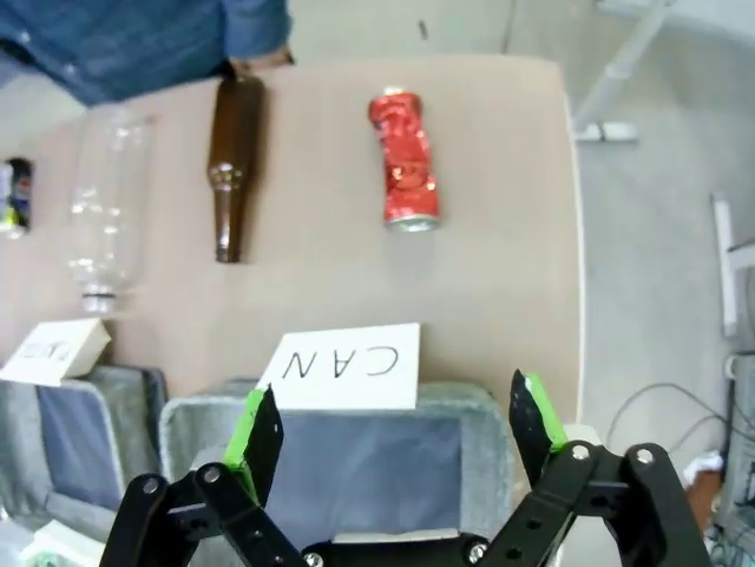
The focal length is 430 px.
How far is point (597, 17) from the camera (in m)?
1.204
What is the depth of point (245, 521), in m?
0.078
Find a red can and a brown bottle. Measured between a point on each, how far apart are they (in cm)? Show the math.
Red can: pixel (404, 161), depth ≈ 36.9 cm
Brown bottle: pixel (234, 165), depth ≈ 38.5 cm
Gap across the image ≈ 16.1 cm
Depth gap = 38.5 - 36.9 = 1.6 cm
Distance = √(gap across the image² + depth gap²) = √(16.1² + 1.6²) = 16.2 cm
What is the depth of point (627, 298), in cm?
118.0
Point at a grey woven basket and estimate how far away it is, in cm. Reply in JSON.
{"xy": [467, 398], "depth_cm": 30.1}
